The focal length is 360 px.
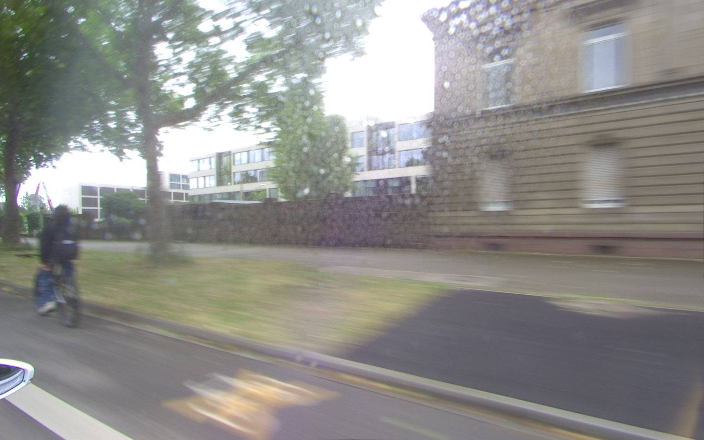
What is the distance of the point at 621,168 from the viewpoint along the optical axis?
12084 millimetres

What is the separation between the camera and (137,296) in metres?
7.04

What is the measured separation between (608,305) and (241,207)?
19641mm

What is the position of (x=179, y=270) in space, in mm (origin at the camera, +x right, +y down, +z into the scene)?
(-4957, 1209, 10305)

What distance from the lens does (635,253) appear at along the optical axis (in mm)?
11623

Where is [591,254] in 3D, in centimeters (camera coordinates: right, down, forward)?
(814, 90, 1223)

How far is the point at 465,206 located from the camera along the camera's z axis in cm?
1458

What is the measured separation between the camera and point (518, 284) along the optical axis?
26.0 feet

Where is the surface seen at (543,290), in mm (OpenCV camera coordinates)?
(3836, 1235, 7225)

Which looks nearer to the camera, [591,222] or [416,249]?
[591,222]

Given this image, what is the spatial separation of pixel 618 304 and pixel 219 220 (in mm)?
21442

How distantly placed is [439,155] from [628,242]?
7160 millimetres

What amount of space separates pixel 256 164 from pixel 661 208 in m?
66.1

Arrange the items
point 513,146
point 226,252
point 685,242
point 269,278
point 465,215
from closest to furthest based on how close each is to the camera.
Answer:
point 269,278 → point 685,242 → point 513,146 → point 465,215 → point 226,252

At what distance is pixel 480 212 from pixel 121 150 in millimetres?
20656

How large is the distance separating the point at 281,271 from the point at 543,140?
33.9 ft

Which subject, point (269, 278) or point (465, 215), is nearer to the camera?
point (269, 278)

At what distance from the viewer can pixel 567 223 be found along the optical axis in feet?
41.7

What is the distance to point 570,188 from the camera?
1260 centimetres

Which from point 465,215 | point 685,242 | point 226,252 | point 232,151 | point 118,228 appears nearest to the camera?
point 685,242

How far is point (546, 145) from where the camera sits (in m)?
13.0

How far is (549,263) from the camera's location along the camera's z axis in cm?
1085

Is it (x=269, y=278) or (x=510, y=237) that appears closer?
(x=269, y=278)
